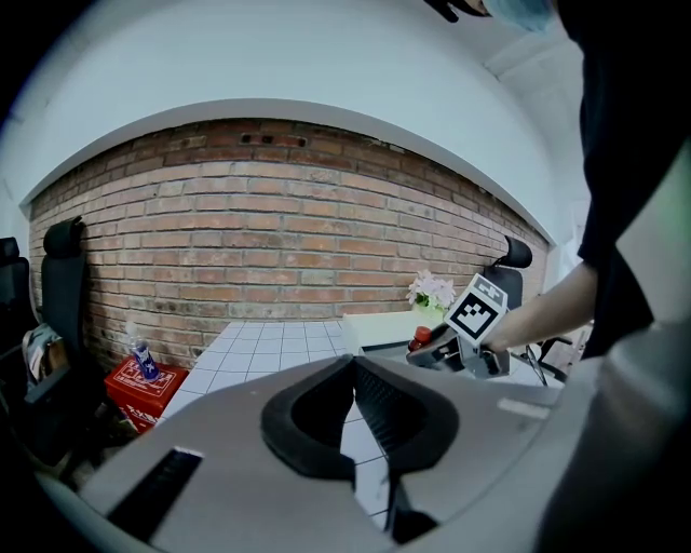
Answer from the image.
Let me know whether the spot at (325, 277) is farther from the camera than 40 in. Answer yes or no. No
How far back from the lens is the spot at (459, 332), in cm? 20.7 cm
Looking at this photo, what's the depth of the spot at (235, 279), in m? 0.479 m
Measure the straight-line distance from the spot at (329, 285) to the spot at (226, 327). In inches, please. 14.9 in
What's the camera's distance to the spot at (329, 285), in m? 0.572 m
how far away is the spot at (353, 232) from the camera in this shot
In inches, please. 22.3 in
